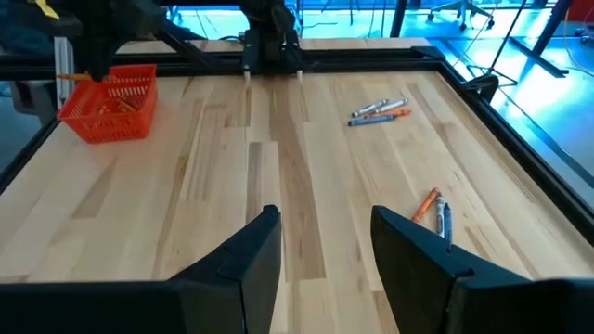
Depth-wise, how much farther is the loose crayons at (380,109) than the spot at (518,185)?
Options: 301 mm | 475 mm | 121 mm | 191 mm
121 mm
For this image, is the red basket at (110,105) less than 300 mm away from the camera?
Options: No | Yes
No
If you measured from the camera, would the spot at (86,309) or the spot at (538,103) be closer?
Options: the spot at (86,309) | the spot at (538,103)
the spot at (86,309)
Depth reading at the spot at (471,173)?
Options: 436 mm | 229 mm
436 mm
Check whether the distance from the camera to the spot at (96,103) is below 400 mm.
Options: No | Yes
No
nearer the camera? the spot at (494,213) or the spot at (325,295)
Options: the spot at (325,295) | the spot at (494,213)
the spot at (325,295)
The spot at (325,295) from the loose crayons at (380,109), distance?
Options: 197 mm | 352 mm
352 mm
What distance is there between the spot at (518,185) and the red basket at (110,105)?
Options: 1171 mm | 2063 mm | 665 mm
665 mm
